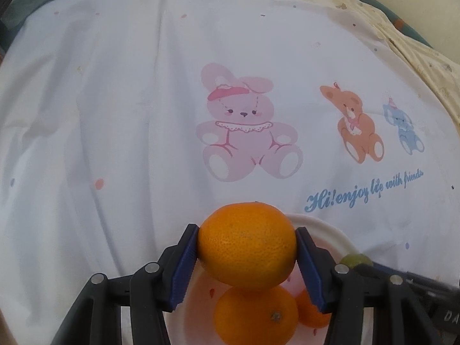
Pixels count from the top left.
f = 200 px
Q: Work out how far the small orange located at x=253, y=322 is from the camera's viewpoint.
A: 103 millimeters
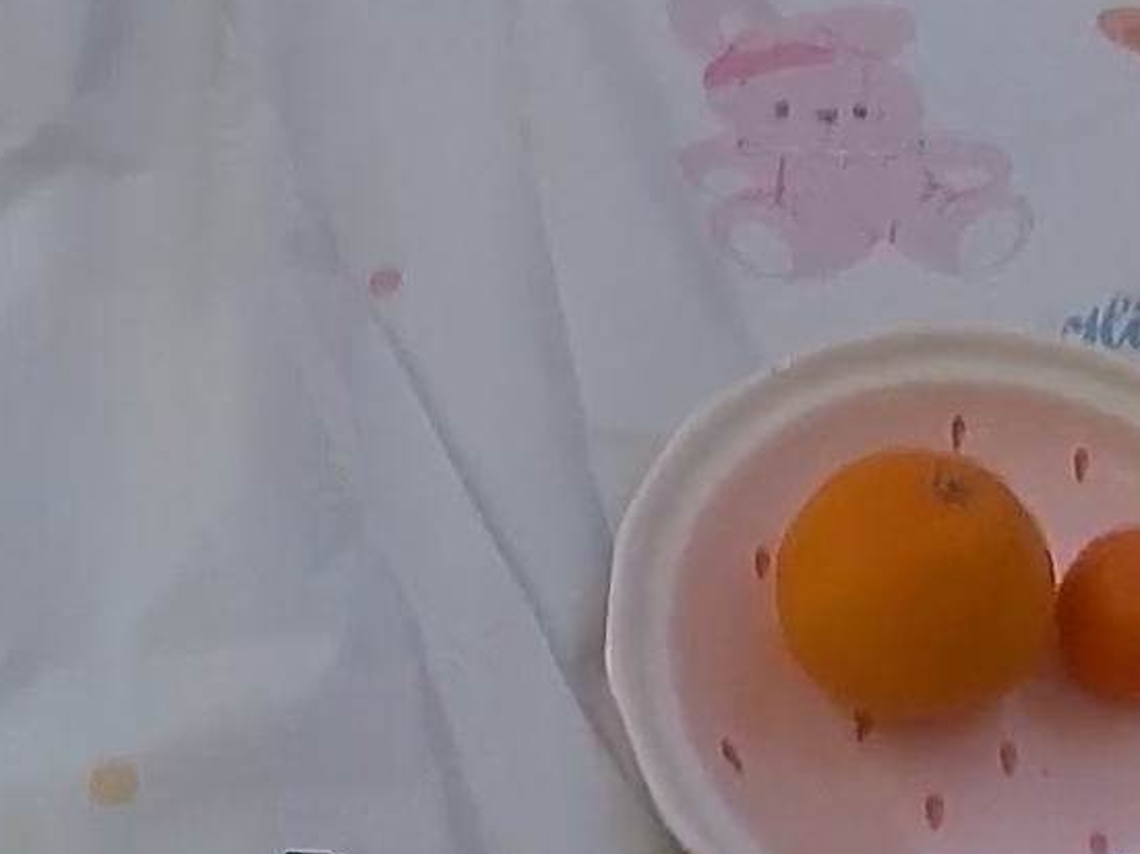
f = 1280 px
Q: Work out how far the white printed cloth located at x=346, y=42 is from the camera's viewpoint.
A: 398 millimeters
